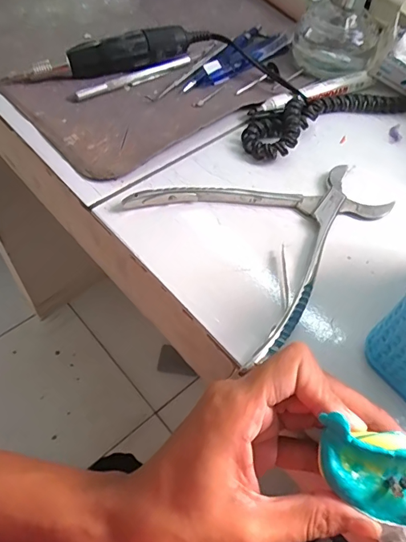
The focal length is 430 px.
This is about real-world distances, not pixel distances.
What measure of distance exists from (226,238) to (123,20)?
0.292 m

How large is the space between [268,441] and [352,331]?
9.3 cm

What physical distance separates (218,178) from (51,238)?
696mm

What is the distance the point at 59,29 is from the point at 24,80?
0.092 metres

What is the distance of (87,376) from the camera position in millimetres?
1035

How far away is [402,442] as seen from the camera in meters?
0.183

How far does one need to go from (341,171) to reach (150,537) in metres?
0.278

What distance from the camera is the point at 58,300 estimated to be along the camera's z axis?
1098mm

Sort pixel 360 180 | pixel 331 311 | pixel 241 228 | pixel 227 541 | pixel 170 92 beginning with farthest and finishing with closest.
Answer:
pixel 170 92, pixel 360 180, pixel 241 228, pixel 331 311, pixel 227 541

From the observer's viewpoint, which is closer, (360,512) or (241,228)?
(360,512)

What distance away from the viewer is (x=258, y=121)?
35.4 cm

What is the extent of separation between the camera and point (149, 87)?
383 mm

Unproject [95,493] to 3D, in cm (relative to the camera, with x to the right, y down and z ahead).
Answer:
(-5.4, 11.3, 21.6)

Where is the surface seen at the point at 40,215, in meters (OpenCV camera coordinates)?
(-0.328, -0.111, 0.865)

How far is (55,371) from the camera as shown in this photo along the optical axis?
1033 millimetres

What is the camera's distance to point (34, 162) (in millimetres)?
358

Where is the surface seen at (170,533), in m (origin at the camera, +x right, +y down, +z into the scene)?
(-0.014, 0.115, 0.187)

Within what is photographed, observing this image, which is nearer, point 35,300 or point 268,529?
point 268,529

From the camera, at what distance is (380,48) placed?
390 mm

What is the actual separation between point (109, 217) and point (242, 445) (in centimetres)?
18.3

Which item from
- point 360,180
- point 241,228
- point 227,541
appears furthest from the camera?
point 360,180

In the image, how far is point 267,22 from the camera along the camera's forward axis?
0.457 meters

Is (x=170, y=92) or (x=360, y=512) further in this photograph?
(x=170, y=92)
